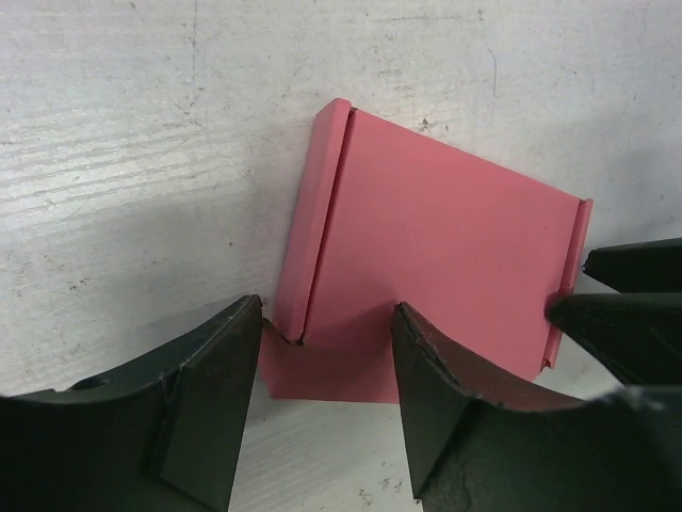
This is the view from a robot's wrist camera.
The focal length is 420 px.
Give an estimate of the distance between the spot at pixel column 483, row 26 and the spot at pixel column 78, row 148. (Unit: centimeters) Just about 17.1 cm.
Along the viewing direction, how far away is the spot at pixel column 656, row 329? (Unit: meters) Somewhere near 0.148 m.
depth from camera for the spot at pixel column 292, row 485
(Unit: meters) It's roughly 0.171 m from the lens.
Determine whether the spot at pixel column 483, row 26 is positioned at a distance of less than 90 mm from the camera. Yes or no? No.
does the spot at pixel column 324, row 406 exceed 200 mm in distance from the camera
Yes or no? No.
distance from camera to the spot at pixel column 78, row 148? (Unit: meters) 0.129 m from the camera.
